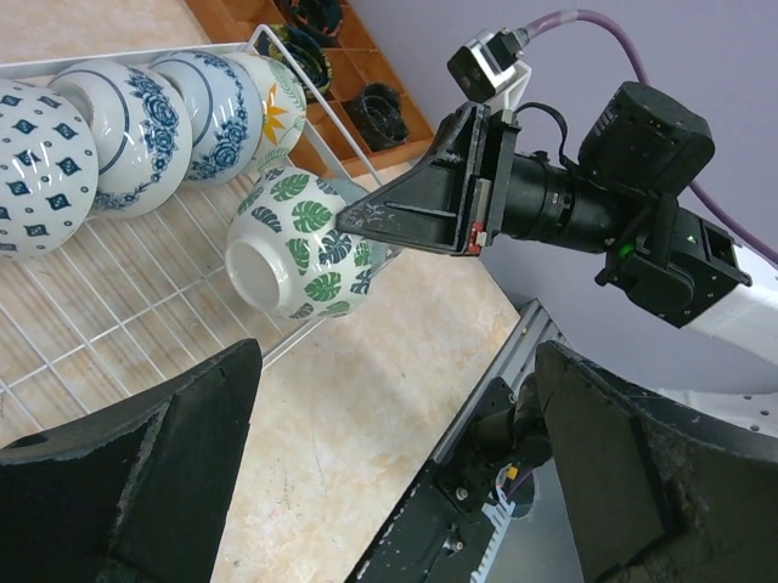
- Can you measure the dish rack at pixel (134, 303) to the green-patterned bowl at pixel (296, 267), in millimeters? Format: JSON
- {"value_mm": 190}
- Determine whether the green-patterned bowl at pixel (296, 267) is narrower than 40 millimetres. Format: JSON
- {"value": false}
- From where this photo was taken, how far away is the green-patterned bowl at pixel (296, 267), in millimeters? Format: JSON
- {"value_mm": 306}
